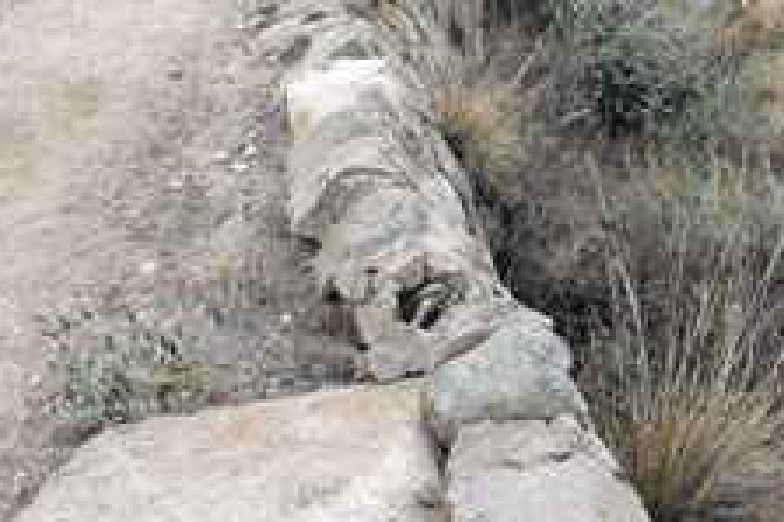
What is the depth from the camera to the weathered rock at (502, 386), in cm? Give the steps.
Edges: (423, 401), (573, 364)
Physical size across the line of sight ≈ 36.6 cm
Size in the image = sqrt((573 - 423)^2 + (401 - 364)^2) = 154 px
Focal length ≈ 1120 px
Distance = focal length * physical size / size in the image = 1120 * 36.6 / 154 = 266.2 cm
